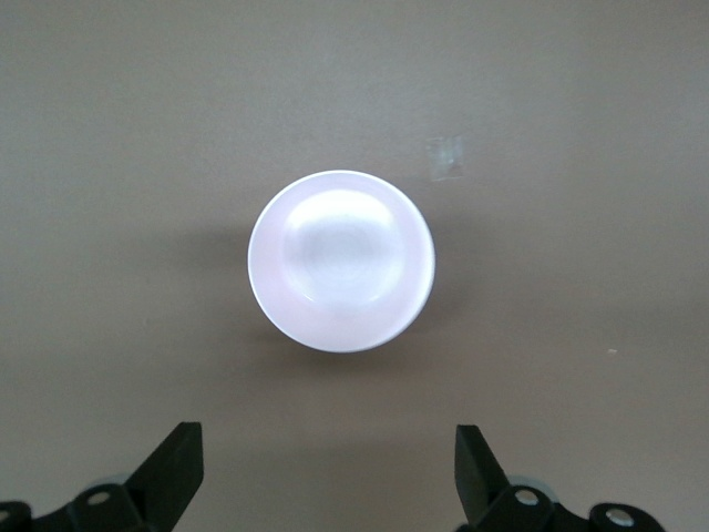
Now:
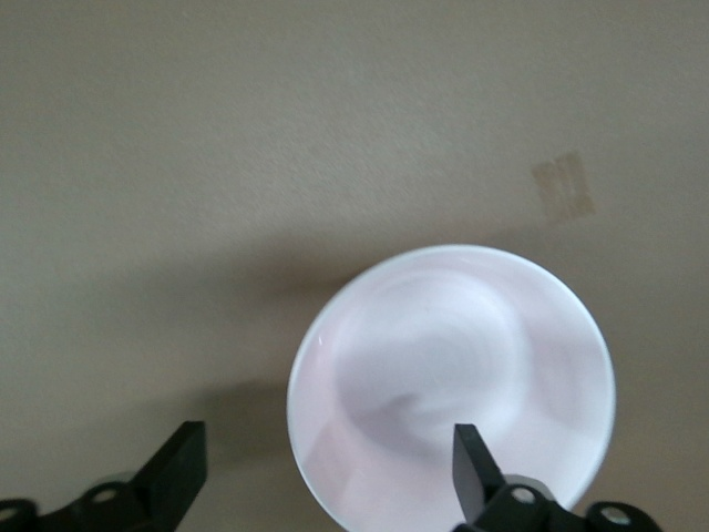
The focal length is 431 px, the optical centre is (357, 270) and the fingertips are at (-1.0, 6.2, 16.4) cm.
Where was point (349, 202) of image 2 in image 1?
[310, 139]
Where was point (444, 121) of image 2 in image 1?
[379, 100]
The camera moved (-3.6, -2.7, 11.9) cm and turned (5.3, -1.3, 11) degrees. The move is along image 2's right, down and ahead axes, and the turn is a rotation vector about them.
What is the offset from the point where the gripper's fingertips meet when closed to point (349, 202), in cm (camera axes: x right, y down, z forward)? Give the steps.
Same point in image 1: (310, 139)
Lens distortion: small
Without the rotation = (310, 139) rotated by (-5.3, 1.3, -11) degrees = (301, 192)
Shift in x = 301 − 349 = -48 px
Pixels from centre = 301 − 357 = -56 px
Depth = (focal length × move right − pixels from centre × move ahead) / shift = (431 × (-3.6) − (-56) × 11.9) / (-48) = (-1551.6 − (-666.4)) / (-48) = -885.2 / (-48) = 18.4 cm
Right of the camera = (x − centre x) × depth / focal length = (349 − 357) × 18.4 / 431 = -0.3 cm
Down from the camera = (y − centre y) × depth / focal length = (202 − 270) × 18.4 / 431 = -2.9 cm
From the fingertips = (right, down, depth) − fingertips = (-0.3, -2.9, 18.4) − (-1.0, 6.2, 16.4) = (0.7, -9.1, 2.0) cm
Would the fingertips close on that exact spot? no
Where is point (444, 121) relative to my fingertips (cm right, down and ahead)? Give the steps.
Same point in image 1: (379, 100)
Lens distortion: small
Without the rotation = (379, 100) rotated by (-5.3, 1.3, -11) degrees = (360, 142)
Shift in x = 360 − 444 = -84 px
Pixels from centre = 360 − 357 = 3 px
Depth = (focal length × move right − pixels from centre × move ahead) / shift = (431 × (-3.6) − 3 × 11.9) / (-84) = (-1551.6 − 35.7) / (-84) = -1587.3 / (-84) = 18.9 cm
Right of the camera = (x − centre x) × depth / focal length = (444 − 357) × 18.9 / 431 = 3.8 cm
Down from the camera = (y − centre y) × depth / focal length = (121 − 270) × 18.9 / 431 = -6.5 cm
From the fingertips = (right, down, depth) − fingertips = (3.8, -6.5, 18.9) − (-1.0, 6.2, 16.4) = (4.8, -12.7, 2.5) cm
Would the fingertips close on that exact spot? no
